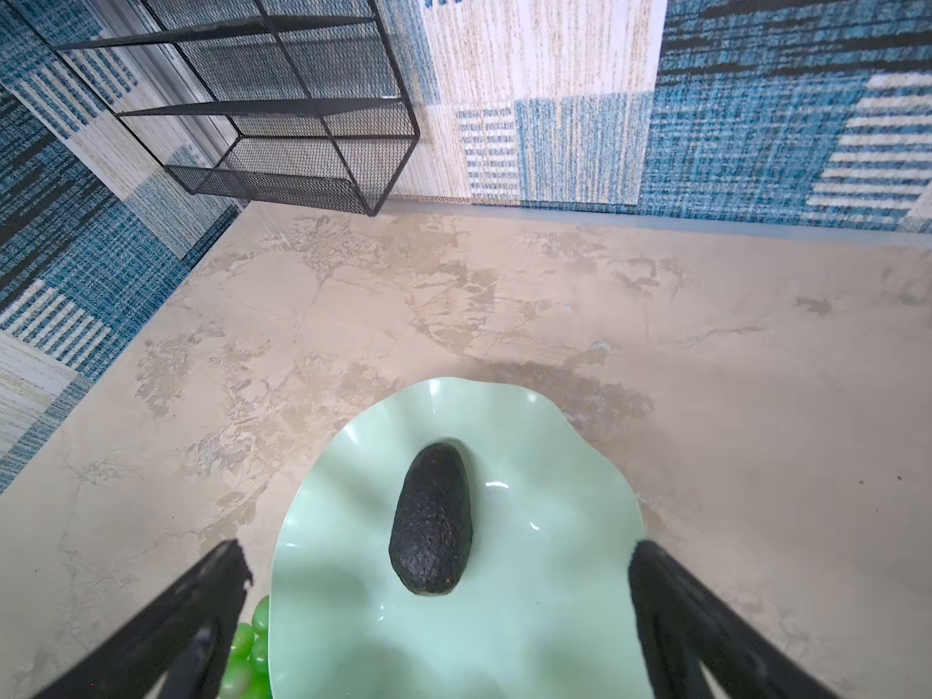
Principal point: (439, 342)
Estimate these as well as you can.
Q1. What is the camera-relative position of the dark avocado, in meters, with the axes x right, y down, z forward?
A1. (-0.005, 0.116, 0.254)

